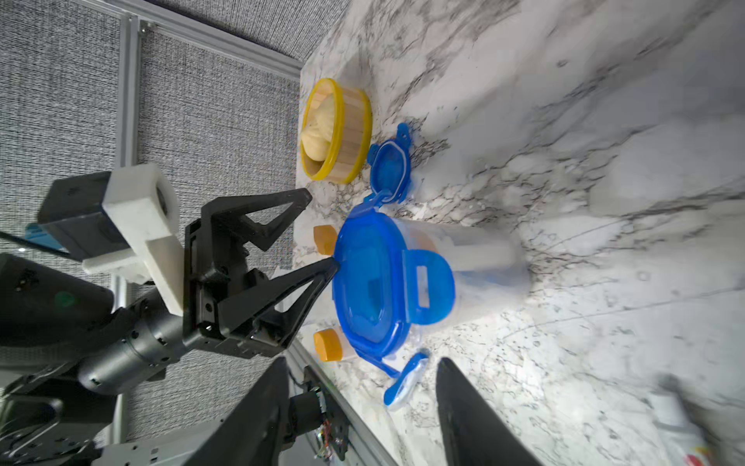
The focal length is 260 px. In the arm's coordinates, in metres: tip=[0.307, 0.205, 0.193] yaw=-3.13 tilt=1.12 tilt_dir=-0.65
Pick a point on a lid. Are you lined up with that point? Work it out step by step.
Lid: at (327, 340)
Where the gripper would land if it went straight down: (580, 319)
Offset right in the image ≈ -0.185 m
Offset up in the image ≈ -0.041 m
Image right, in the arm's axes = (cos(yaw), sin(yaw)) = (cos(-3.13), sin(-3.13)) = (-1.000, -0.012)
Image up, in the arm's axes = (-sin(yaw), cos(yaw)) = (0.012, -1.000)
Move = offset right × image right + offset up × image up = -0.185 × (-1.000, -0.012) + (-0.041) × (0.012, -1.000) = (0.185, 0.043) m
Goal = tip + move = (0.307, 0.205) + (0.185, 0.043) = (0.492, 0.248) m
Distance to move = √(0.185² + 0.043²) = 0.190 m
Lined up (within 0.02 m)? 0.190 ≥ 0.02, so no
